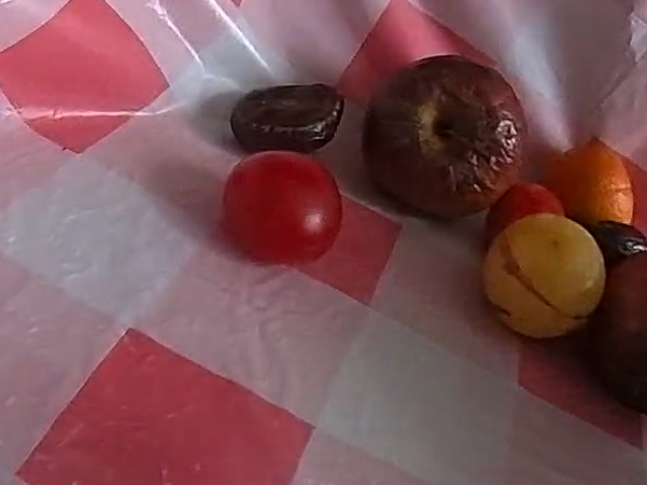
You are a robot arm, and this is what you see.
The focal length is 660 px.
Query: To have a horizontal scan of the image reach the brownish fruit near (442, 134) only after the dark round fruit near (276, 119), should it begin at the left or right edge? Answer in JSON.
Result: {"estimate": "left"}
Query: If you sort the small red fruit near (281, 211) and the brownish fruit near (442, 134) by x ascending, which is at index 0, the small red fruit near (281, 211) or the brownish fruit near (442, 134)? Answer in JSON.
Result: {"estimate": "the small red fruit"}
Query: If the items were listed from top to bottom as they appear in the image, would the small red fruit near (281, 211) come after the dark round fruit near (276, 119)? Answer in JSON.
Result: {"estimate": "yes"}
Query: Counting pixel rows from the top of the image, which of the small red fruit near (281, 211) or the dark round fruit near (276, 119) has the higher row index? Answer in JSON.
Result: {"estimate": "the small red fruit"}
